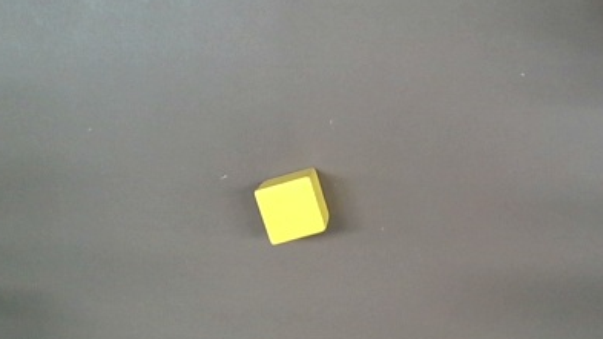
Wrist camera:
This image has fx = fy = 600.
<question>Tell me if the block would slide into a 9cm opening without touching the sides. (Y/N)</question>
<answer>Y</answer>
